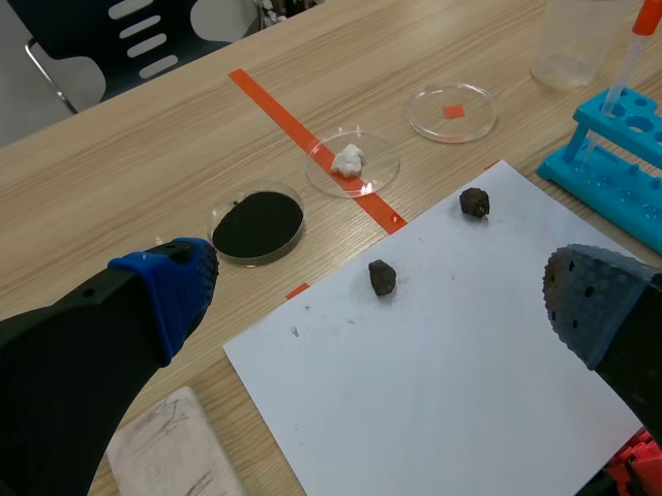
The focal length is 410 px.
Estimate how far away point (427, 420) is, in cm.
26.5
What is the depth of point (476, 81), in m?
0.46
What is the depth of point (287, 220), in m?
0.36
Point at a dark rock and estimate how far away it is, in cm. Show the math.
Location: (383, 274)
Endpoints: (379, 259), (387, 293)
Apparent size = √((387 - 379)² + (293 - 259)²) = 35 px
Actual size ≈ 2.7 cm
Depth = focal length × actual size / apparent size = 410 × 2.7 / 35 = 31.6 cm
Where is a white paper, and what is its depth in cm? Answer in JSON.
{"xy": [438, 388], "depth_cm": 27.5}
